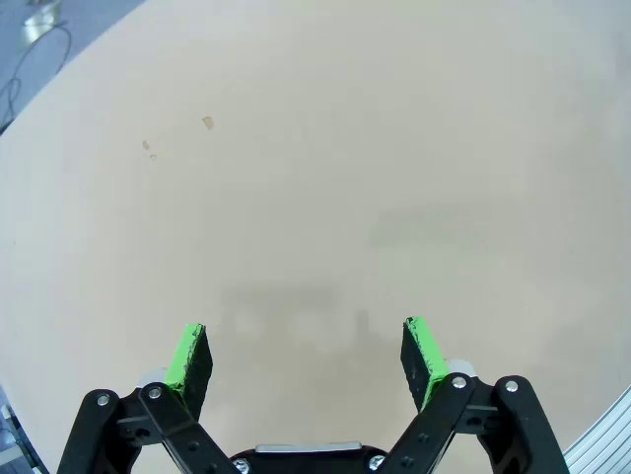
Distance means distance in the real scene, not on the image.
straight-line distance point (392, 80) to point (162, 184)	7.9 inches
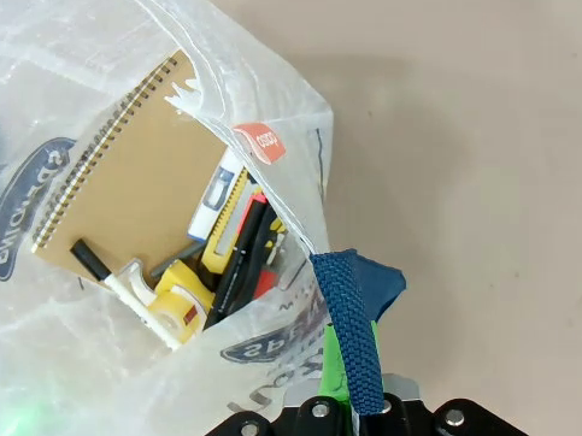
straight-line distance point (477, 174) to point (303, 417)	12.3 inches
